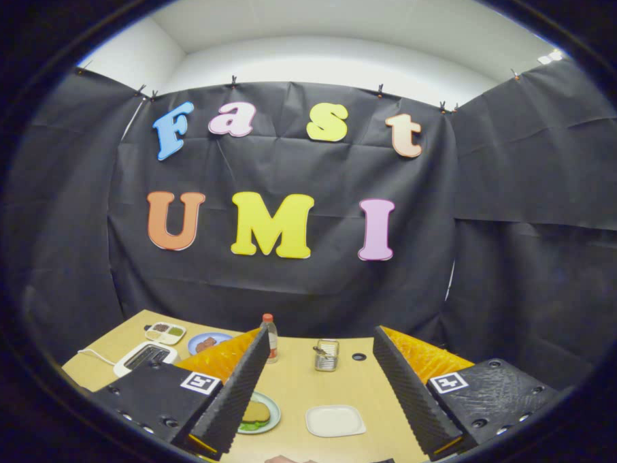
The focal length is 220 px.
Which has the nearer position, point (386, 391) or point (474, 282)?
point (386, 391)

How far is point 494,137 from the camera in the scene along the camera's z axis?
24.72 inches

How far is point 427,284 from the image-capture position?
947 millimetres

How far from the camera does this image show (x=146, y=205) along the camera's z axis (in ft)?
2.910

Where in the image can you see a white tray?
(335, 421)

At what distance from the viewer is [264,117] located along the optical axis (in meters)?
0.928

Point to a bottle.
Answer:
[271,336]

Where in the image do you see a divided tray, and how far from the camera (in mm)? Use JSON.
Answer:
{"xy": [164, 333], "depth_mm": 646}

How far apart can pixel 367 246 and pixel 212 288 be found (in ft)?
2.489

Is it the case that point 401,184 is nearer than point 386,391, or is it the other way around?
point 386,391

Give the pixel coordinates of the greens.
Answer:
(252, 426)

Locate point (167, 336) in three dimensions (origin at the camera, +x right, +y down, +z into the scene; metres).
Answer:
(-0.580, 0.475, 0.637)

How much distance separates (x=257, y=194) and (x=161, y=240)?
553mm

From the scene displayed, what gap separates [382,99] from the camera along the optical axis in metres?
0.966

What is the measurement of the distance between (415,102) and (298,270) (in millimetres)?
1279

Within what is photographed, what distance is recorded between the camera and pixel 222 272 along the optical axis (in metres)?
0.945

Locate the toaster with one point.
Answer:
[145, 357]

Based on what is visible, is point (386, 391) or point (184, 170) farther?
point (184, 170)

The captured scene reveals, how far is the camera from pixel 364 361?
0.657 metres

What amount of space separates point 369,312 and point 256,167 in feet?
3.145

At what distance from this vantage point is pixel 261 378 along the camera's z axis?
0.537 meters

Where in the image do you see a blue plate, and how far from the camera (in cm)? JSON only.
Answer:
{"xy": [194, 344], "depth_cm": 64.8}

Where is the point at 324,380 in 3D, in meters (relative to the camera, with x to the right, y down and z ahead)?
(0.038, 0.555, 0.546)
